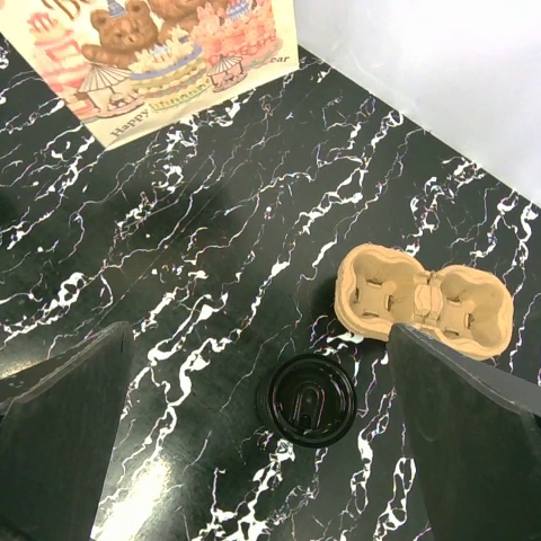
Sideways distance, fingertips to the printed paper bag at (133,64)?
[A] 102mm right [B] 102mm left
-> [B]
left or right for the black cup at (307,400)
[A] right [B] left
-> [A]
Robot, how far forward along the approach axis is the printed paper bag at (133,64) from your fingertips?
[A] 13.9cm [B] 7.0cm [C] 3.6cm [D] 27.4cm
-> [D]
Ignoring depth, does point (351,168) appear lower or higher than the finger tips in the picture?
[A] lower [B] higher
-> [B]
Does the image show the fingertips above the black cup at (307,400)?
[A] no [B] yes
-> [B]
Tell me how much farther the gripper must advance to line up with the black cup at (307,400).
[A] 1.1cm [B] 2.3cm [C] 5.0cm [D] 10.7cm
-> [D]
